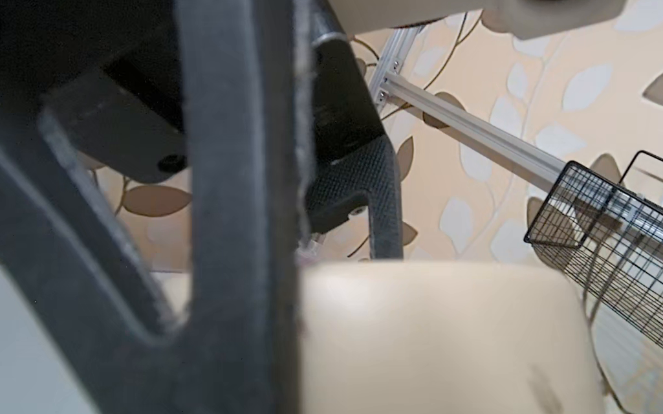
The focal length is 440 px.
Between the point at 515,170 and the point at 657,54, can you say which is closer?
the point at 657,54

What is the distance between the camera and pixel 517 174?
638 mm

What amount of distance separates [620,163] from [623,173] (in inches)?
0.52

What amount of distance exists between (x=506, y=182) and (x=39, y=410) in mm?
640

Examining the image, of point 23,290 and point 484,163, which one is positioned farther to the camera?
point 484,163

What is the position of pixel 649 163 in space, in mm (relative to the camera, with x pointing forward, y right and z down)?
(509, 391, -50)

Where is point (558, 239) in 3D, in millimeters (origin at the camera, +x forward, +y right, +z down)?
(565, 306, 41)

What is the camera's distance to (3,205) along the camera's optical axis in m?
0.062

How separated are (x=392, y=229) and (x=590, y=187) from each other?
0.477m

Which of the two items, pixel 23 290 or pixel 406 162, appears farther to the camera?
pixel 406 162

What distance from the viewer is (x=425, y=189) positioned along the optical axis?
0.767 meters

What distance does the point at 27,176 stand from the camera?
63mm

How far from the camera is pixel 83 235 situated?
63mm

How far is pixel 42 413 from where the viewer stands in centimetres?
46.4

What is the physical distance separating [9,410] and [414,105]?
68.5 centimetres

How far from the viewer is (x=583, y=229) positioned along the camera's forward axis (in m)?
0.540

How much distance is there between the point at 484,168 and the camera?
0.684 metres

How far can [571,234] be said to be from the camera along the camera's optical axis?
0.551 meters

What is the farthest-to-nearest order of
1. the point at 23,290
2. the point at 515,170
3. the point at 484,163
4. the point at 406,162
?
the point at 406,162, the point at 484,163, the point at 515,170, the point at 23,290

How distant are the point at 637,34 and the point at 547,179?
0.675 feet

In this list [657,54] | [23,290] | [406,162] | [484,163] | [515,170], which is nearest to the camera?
[23,290]

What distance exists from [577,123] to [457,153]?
19.3 centimetres

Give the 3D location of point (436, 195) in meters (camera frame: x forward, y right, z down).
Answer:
(0.749, 0.188, -0.020)
